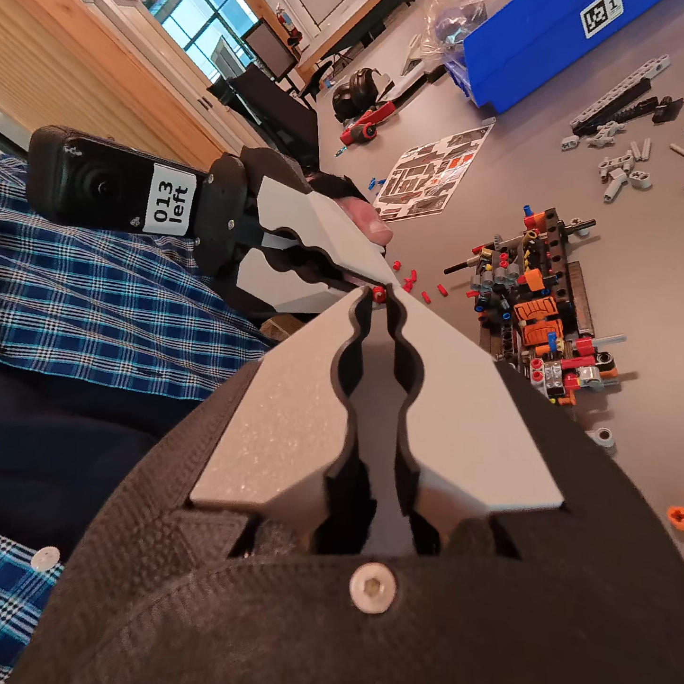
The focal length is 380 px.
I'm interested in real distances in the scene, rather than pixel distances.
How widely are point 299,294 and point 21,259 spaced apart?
0.737 ft

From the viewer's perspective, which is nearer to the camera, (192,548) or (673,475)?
(192,548)

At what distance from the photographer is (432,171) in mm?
497

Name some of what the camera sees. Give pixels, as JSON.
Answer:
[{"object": "red pin", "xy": [379, 292]}]

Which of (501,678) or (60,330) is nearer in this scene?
(501,678)

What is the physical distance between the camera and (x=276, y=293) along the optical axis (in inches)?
7.74

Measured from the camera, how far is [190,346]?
32.3 cm

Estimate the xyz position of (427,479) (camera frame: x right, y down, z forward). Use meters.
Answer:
(0.016, 0.025, 0.069)

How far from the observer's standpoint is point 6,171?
12.87 inches

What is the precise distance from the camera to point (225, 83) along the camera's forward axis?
189.3 centimetres

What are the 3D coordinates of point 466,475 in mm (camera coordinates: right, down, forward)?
(22, 24, 67)

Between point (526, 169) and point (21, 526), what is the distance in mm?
461

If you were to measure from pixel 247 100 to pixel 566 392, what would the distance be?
1168 mm

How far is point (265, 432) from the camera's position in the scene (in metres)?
0.078

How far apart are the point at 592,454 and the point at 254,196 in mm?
206

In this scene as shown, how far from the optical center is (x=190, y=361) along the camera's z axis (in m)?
0.317

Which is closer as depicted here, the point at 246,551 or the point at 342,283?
the point at 246,551

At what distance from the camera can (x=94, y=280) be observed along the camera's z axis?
0.299m
